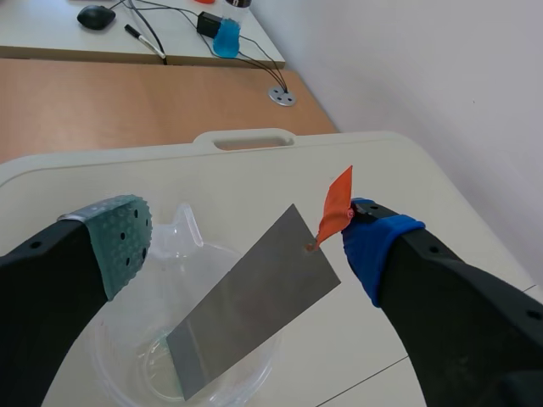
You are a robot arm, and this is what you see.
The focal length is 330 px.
Can you tell me which is farther away, point x=11, y=79 or point x=343, y=149? Answer: Point x=11, y=79 lies farther out.
Can you tell me which is farther away, point x=215, y=365 or point x=294, y=376? Answer: Point x=294, y=376 lies farther out.
Can you tell me which is farther away, point x=457, y=88 or point x=127, y=106? Answer: Point x=127, y=106 lies farther out.
Distance of point x=417, y=208 from the lens? Answer: Close to 40.9 centimeters.
What is the true 3D distance from point x=11, y=79 to point x=343, y=149? Answer: Estimated: 61.7 centimeters.
